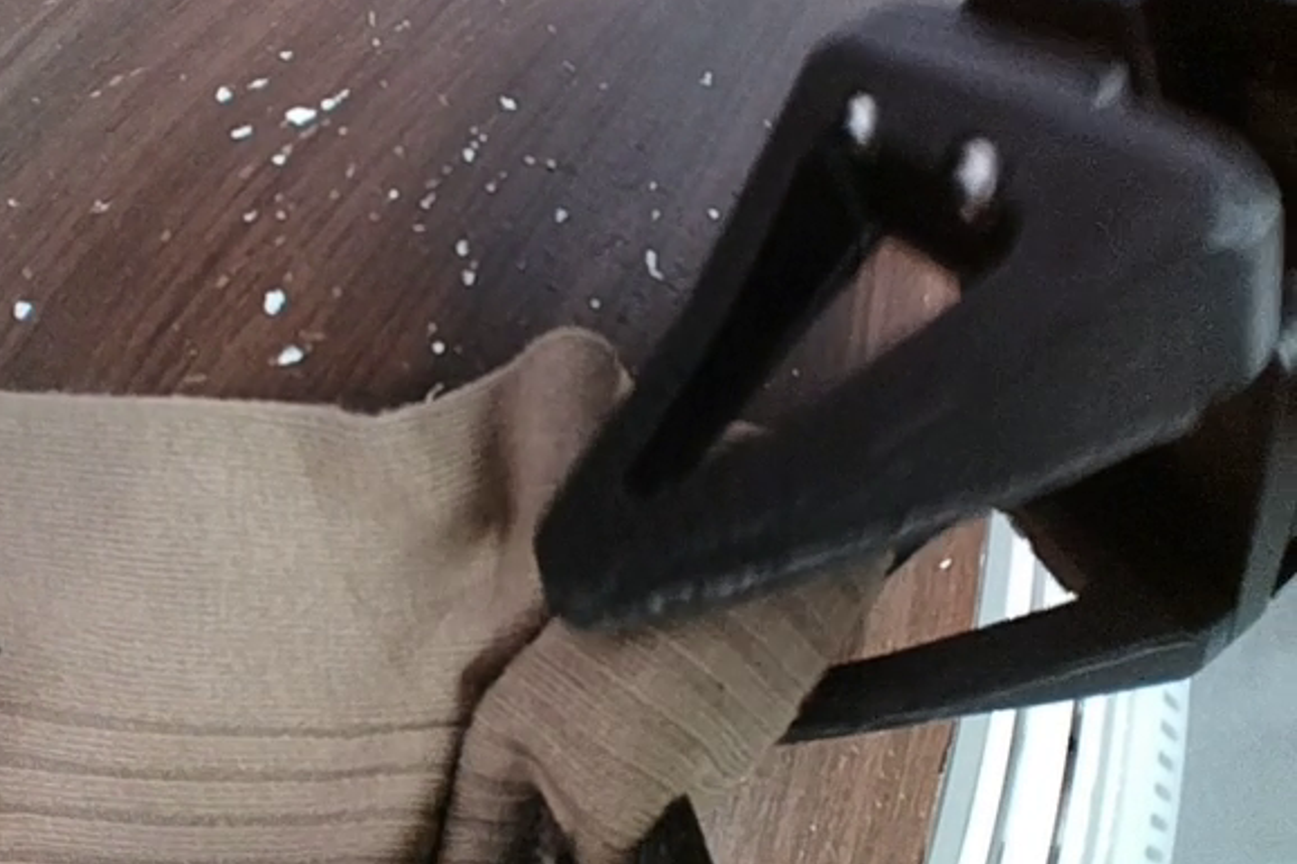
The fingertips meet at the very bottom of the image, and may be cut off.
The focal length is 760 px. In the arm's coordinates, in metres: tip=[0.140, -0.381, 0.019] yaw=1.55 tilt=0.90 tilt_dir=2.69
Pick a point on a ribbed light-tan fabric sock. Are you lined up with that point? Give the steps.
Ribbed light-tan fabric sock: at (155, 600)
Going straight down, the gripper lands at: (606, 827)
Error right in the image: about -0.062 m
Error up in the image: about 0.027 m
Image right, in the arm's axes = (cos(yaw), sin(yaw)) = (cos(1.55), sin(1.55)) = (0.021, 1.000)
Image up, in the arm's axes = (-sin(yaw), cos(yaw)) = (-1.000, 0.021)
Move = error right * image right + error up * image up = -0.062 * (0.021, 1.000) + 0.027 * (-1.000, 0.021) = (-0.028, -0.061) m
New position = tip + move = (0.140, -0.381) + (-0.028, -0.061) = (0.112, -0.442) m
Length of the move = sqrt((-0.028)^2 + (-0.061)^2) = 0.067 m
Lined up (within 0.02 m)? 0.067 >= 0.02, so no
